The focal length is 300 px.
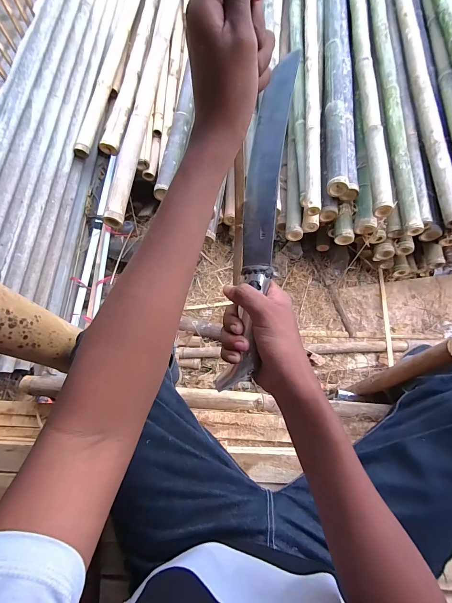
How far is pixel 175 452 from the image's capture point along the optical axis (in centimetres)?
43.3

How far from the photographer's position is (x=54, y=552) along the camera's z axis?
17.3cm

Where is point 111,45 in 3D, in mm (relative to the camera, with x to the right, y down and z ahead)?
(-677, -1513, 1813)

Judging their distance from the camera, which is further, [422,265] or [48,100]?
[422,265]

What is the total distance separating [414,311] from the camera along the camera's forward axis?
5.038 feet

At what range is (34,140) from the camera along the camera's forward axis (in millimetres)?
1335

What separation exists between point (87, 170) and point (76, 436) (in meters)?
1.804

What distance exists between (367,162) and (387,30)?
0.954 meters

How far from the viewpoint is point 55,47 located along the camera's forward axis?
1431 millimetres

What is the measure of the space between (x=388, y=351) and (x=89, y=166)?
6.066 feet

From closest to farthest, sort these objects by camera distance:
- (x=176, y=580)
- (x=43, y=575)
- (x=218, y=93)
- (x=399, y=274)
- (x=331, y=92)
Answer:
(x=43, y=575)
(x=218, y=93)
(x=176, y=580)
(x=331, y=92)
(x=399, y=274)

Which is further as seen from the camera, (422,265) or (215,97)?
(422,265)

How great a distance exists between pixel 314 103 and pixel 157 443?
1.485 m

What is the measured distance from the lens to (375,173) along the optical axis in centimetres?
119.6

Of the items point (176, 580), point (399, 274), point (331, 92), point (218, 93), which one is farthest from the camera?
point (399, 274)

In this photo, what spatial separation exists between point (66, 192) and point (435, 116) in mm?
1752

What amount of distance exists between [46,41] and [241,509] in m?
1.930

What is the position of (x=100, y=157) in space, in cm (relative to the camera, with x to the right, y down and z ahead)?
(-73.2, -83.9, 177.7)

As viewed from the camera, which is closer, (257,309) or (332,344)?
(257,309)

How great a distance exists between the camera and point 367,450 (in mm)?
467

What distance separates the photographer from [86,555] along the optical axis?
0.198 meters

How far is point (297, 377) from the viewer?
26.2 centimetres

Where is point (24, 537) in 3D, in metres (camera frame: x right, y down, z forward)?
(-0.116, 0.136, 0.172)
